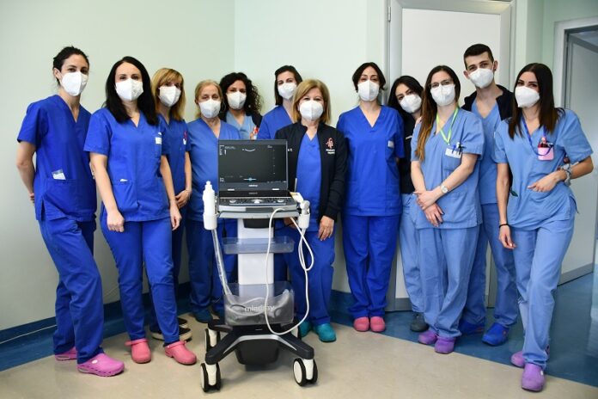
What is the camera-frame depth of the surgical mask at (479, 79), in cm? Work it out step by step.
Edges: (468, 77), (494, 77)
Actual span across the view ≈ 15.8 cm
Span in the image = 494 - 468 = 26 px
Focal length ≈ 450 px
Depth = focal length * actual span / span in the image = 450 * 15.8 / 26 = 273.5 cm
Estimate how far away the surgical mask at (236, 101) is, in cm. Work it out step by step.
Edges: (227, 100), (245, 100)
Actual span across the view ≈ 13.4 cm
Span in the image = 245 - 227 = 18 px
Depth = focal length * actual span / span in the image = 450 * 13.4 / 18 = 335.0 cm
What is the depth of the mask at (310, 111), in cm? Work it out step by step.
Edges: (298, 109), (323, 109)
Actual span across the view ≈ 15.4 cm
Span in the image = 323 - 298 = 25 px
Depth = focal length * actual span / span in the image = 450 * 15.4 / 25 = 277.2 cm
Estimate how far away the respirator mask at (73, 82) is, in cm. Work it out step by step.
Edges: (59, 81), (87, 81)
Actual span across the view ≈ 14.7 cm
Span in the image = 87 - 59 = 28 px
Depth = focal length * actual span / span in the image = 450 * 14.7 / 28 = 236.2 cm
